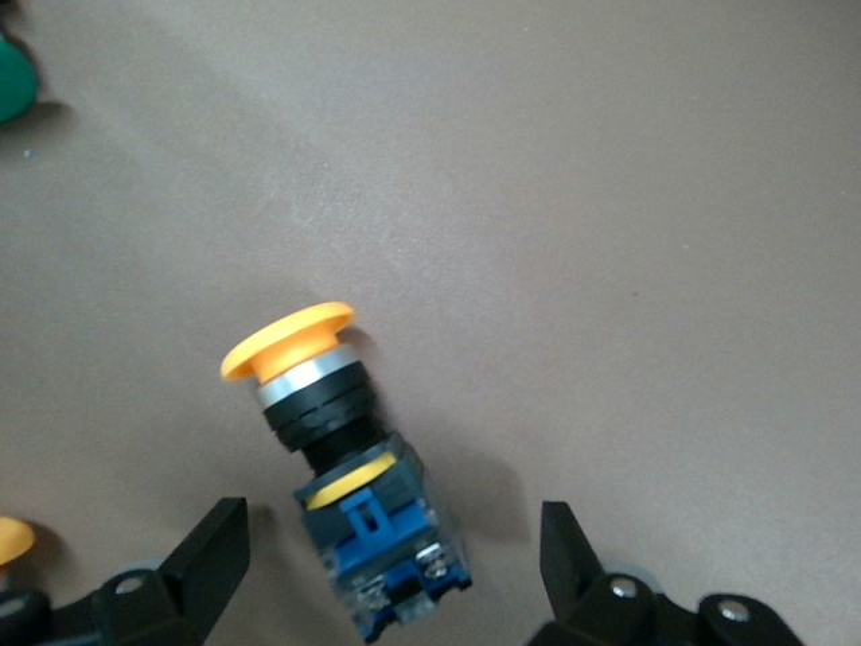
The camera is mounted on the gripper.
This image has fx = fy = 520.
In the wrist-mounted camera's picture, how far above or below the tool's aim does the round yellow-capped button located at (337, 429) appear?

35 mm up relative to the gripper axis.

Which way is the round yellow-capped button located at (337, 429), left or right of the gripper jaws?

Left, judging by the image.

